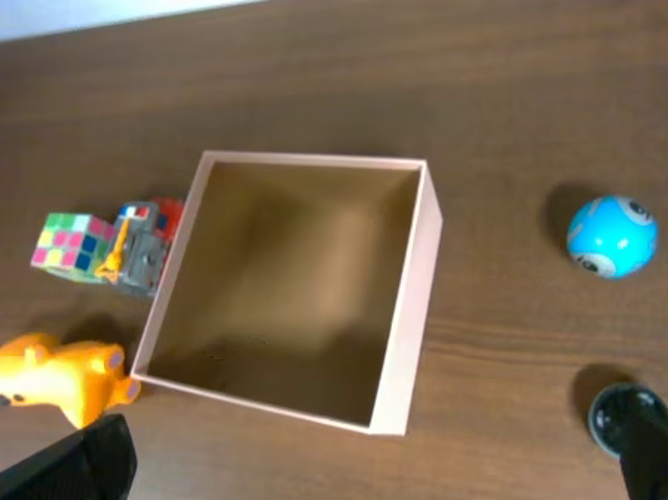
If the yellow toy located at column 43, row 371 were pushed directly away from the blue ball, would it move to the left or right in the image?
Left.
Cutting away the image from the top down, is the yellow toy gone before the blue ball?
No.
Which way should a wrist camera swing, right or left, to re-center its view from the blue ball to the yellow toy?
Left.
